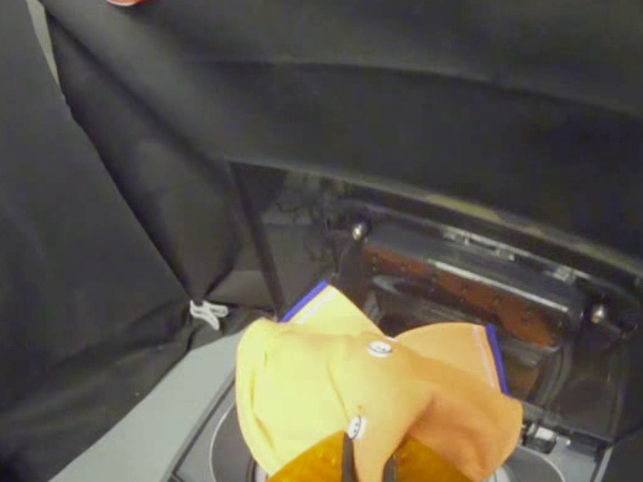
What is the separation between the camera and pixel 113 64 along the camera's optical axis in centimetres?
66.6

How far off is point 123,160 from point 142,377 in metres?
0.834

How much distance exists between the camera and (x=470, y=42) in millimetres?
370

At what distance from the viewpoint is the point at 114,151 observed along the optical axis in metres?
0.815

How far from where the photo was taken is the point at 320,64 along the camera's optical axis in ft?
1.624

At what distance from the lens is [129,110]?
29.90 inches

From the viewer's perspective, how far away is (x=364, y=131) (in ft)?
1.808

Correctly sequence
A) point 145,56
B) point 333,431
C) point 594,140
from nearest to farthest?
point 333,431
point 594,140
point 145,56

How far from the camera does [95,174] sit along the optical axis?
2.765 feet

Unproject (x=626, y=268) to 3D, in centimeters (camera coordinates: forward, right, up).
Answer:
(15.0, 14.6, -1.2)

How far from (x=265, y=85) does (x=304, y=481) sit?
0.596 m

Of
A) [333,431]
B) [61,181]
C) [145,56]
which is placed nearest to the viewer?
[333,431]

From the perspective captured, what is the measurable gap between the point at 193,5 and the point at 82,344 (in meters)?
1.075

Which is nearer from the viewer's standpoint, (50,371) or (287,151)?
(287,151)

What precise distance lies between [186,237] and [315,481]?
39.35 inches

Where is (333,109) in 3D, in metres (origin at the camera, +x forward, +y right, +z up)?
(0.545, 0.012, 0.218)

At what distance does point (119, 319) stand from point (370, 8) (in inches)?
44.19

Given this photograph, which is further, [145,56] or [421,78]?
[145,56]

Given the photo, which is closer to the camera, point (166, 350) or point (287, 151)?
point (287, 151)

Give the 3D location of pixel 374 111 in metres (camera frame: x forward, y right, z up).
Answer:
(0.515, 0.066, 0.204)

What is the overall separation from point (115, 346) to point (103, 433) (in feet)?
1.277

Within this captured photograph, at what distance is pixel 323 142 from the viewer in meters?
0.604

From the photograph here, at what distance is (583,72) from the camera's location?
324mm
